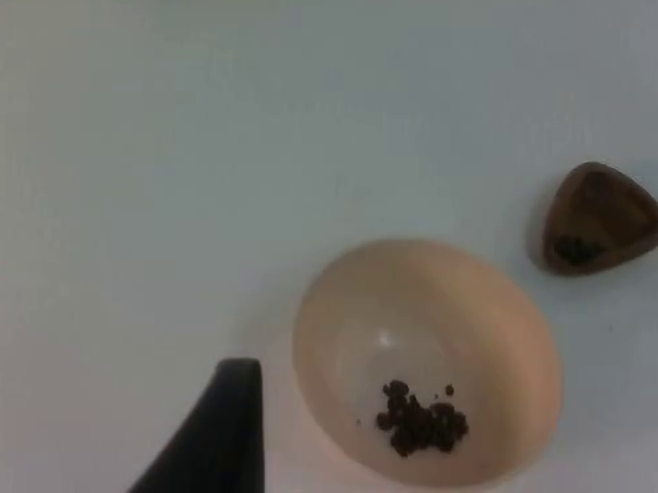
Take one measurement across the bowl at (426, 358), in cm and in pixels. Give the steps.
Real span ≈ 14.1 cm
Edges: (293, 364), (560, 364)
Span in pixels = 560 - 293 = 267 px
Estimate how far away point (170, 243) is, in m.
0.528
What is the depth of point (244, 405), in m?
0.100
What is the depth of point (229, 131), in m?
0.590
